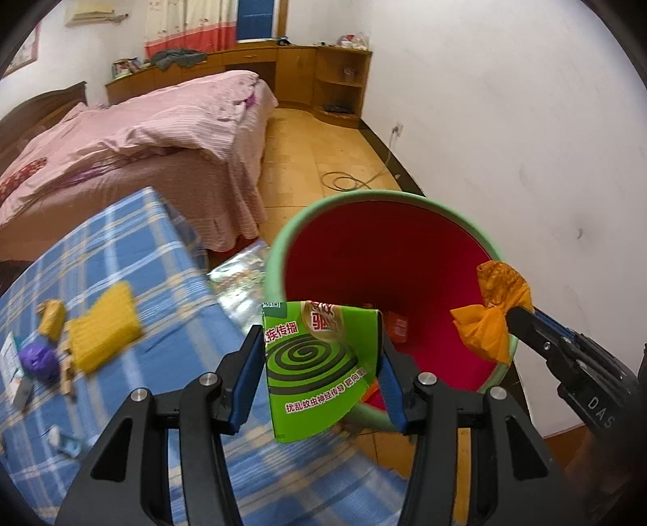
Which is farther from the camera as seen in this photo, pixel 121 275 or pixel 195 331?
pixel 121 275

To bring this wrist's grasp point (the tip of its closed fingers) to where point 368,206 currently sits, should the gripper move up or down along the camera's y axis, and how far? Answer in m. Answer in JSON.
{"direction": "up", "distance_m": 0.104}

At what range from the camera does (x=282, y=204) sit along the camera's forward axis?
1204 millimetres

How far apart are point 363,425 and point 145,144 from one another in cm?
81.5

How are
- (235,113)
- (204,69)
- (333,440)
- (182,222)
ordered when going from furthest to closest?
(204,69), (235,113), (182,222), (333,440)

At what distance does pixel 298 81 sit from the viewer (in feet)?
7.044

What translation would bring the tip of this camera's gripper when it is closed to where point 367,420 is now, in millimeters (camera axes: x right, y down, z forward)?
(30, 62, 4)

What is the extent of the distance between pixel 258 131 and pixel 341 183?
0.566 meters

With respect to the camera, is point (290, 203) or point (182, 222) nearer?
point (182, 222)

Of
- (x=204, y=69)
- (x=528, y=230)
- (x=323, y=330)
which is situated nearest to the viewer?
(x=323, y=330)

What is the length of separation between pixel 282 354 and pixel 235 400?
32 millimetres

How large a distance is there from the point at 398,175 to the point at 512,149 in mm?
896

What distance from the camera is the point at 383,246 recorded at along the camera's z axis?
0.318 metres

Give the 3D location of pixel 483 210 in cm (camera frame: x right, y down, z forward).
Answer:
(61.1, -21.6, 77.3)

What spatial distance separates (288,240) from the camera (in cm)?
20.0

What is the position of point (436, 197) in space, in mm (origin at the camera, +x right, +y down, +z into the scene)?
(558, -340, 1075)

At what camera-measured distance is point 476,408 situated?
0.206 feet

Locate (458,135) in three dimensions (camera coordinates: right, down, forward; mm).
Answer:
(591, -568, 838)

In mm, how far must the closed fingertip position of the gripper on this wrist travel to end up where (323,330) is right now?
26

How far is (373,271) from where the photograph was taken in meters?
0.355

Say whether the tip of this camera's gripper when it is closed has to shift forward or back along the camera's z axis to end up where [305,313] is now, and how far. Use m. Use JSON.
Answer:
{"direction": "back", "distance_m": 0.025}

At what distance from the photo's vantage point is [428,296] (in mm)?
340

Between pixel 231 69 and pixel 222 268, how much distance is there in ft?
9.316

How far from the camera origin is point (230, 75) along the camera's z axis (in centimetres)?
126.9

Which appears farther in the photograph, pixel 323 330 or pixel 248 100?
pixel 248 100

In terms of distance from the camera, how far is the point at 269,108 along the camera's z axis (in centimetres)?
160.7

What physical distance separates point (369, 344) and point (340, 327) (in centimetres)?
1.5
